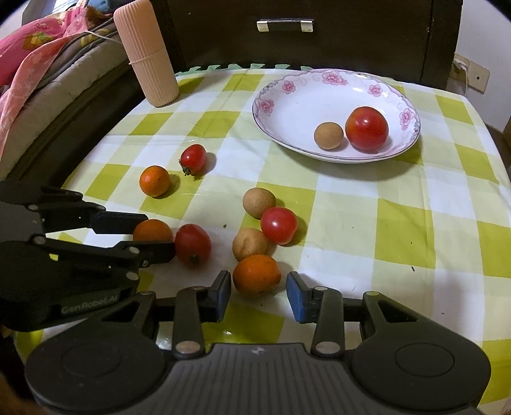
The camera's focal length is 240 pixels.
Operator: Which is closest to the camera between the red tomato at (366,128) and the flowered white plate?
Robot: The red tomato.
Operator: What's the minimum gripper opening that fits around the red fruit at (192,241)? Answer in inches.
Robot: About 1.1 inches.
